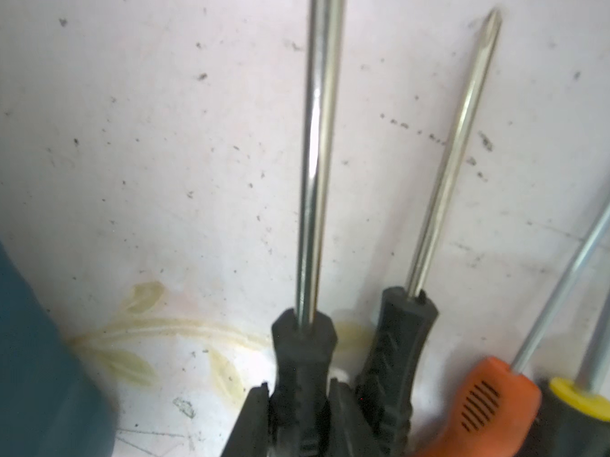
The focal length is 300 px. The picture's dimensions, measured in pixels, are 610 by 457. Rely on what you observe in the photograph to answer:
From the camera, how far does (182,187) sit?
4.02 inches

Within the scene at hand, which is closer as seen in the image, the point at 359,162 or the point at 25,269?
the point at 359,162

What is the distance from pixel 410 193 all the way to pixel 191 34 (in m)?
0.081

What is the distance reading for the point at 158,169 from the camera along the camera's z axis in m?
0.102

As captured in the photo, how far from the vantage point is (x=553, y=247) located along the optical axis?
0.090 metres

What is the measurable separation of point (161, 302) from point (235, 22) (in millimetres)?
92

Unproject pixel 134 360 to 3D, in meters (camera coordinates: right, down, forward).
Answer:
(-0.068, 0.049, 0.119)

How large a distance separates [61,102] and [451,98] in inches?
5.02

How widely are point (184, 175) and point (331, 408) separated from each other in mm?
81

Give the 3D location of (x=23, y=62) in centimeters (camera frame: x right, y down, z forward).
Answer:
(-9.9, -5.4, 10.3)

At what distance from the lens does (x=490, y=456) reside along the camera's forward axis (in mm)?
88

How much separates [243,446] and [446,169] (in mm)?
86

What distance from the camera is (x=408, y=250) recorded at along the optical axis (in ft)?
0.316

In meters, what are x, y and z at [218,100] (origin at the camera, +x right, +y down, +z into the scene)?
(-0.028, -0.038, 0.096)

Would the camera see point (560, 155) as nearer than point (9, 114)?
Yes

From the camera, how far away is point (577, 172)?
8.6 centimetres

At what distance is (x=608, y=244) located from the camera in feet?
0.289

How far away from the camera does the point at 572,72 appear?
0.270 feet

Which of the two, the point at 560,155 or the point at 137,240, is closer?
the point at 560,155

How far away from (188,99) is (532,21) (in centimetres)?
9.9

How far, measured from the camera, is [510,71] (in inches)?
3.31
